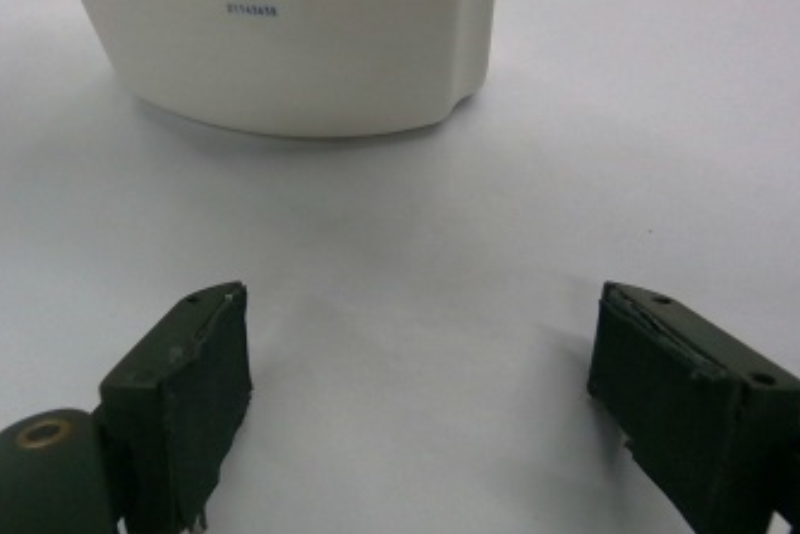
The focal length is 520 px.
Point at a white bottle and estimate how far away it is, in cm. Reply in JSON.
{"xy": [307, 68], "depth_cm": 11.5}
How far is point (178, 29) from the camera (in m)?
0.11
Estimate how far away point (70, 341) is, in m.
0.11
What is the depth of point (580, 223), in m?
0.12
